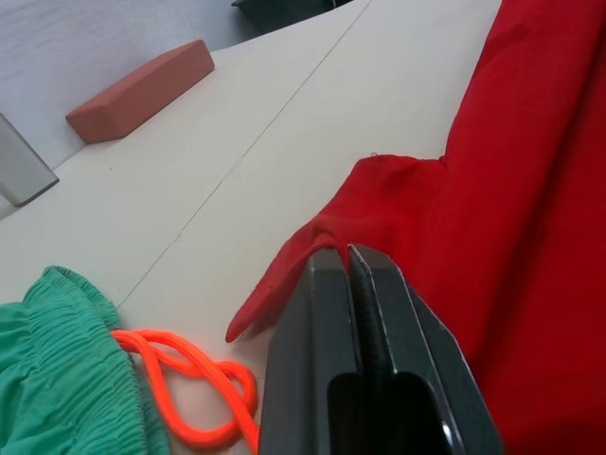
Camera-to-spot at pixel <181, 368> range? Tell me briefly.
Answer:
0.146 m or so.
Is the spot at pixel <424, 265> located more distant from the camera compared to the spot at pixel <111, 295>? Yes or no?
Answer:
no
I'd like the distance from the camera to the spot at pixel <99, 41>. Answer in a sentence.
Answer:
Its depth is about 0.614 m.
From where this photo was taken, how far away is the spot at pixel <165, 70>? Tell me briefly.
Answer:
Close to 0.574 m.
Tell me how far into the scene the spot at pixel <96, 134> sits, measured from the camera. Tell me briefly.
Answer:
0.567 m from the camera.
